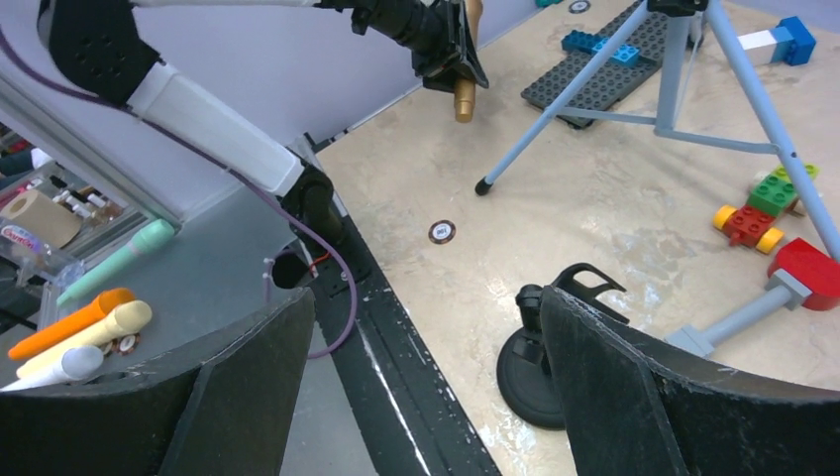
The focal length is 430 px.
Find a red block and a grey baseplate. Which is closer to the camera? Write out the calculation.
Red block: pixel (748, 223), depth ≈ 45.0 cm
Grey baseplate: pixel (616, 79), depth ≈ 64.1 cm
Depths: 45.0 < 64.1
Closer: red block
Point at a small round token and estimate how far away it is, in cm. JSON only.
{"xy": [442, 232], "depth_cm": 60.8}
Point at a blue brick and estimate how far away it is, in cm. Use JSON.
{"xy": [800, 50], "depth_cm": 56.0}
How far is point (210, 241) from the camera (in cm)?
75.5
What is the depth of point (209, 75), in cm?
69.5
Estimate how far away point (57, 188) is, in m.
1.040
